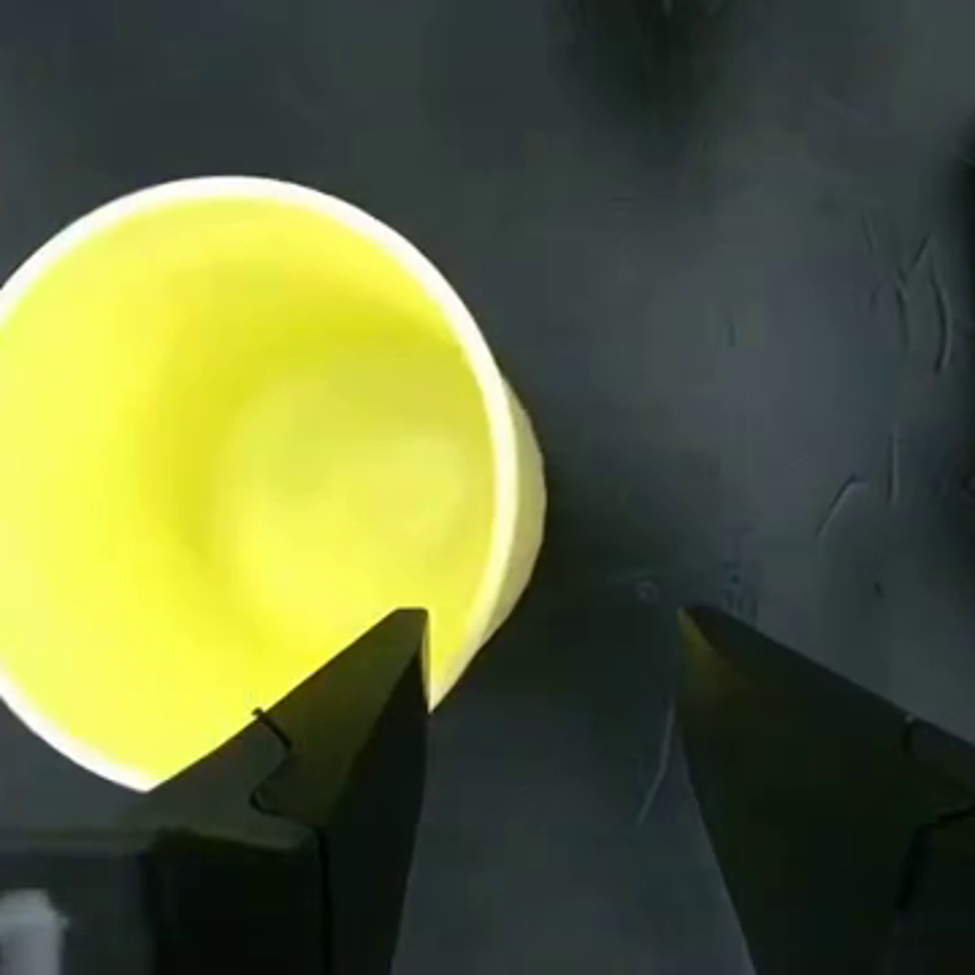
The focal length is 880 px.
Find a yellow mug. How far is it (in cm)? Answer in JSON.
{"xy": [234, 450], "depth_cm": 17.5}
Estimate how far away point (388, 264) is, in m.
0.116
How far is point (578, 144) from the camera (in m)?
0.191
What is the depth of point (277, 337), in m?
0.159
